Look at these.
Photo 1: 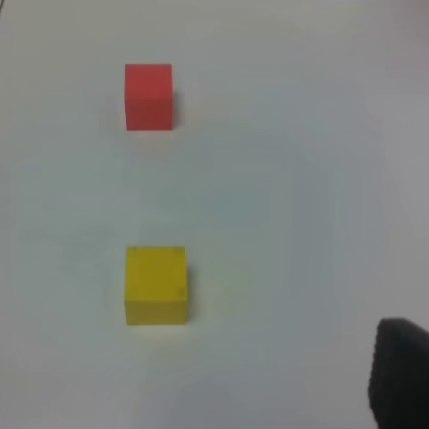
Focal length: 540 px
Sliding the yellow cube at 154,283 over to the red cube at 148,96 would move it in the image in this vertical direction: up.
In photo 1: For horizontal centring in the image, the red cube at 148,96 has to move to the right.
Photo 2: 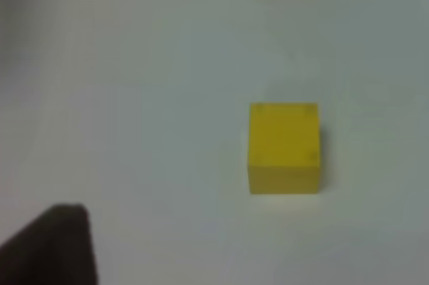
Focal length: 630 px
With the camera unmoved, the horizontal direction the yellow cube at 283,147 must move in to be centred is left.
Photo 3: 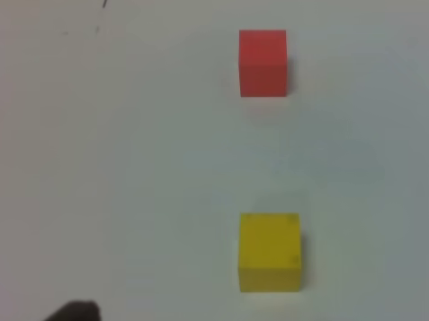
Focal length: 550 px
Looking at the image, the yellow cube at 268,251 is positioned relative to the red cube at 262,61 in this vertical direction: down.
